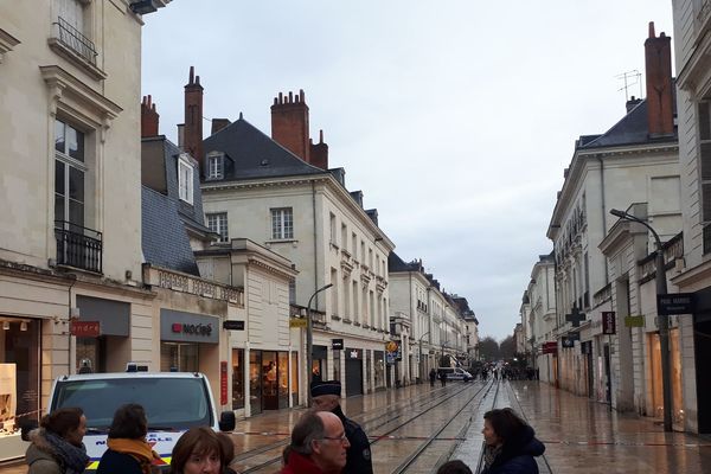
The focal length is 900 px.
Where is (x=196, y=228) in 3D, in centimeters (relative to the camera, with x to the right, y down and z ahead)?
(-573, -32, 3222)

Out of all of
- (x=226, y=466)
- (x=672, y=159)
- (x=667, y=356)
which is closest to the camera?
(x=226, y=466)

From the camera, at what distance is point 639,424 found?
24422mm

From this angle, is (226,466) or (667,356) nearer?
(226,466)

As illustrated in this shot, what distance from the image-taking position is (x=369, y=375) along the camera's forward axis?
55219mm

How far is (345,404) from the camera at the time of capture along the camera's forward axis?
40188mm

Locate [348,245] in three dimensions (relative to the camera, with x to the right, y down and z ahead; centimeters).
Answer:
(-37, 51, 5141)

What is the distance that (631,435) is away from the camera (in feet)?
70.1

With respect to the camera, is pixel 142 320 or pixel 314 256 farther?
pixel 314 256

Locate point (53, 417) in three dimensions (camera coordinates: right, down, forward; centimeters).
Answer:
(-186, 111, 552)

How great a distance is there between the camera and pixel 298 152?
48.2 metres

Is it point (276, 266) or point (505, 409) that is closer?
point (505, 409)

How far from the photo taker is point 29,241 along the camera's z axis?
16875 mm

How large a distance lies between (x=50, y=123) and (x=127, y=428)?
14.2 meters

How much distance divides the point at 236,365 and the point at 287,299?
611 cm

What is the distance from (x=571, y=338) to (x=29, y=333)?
3588cm

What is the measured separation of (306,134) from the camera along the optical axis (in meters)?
48.6

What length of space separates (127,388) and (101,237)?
35.1ft

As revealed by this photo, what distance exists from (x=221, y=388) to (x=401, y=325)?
44.9 m

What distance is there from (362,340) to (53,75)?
37111 mm

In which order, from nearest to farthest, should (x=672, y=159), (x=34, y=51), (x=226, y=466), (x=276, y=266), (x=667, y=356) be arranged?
(x=226, y=466) < (x=34, y=51) < (x=667, y=356) < (x=276, y=266) < (x=672, y=159)

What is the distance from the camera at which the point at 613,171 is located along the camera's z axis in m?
39.6

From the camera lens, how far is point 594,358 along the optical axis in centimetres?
3991
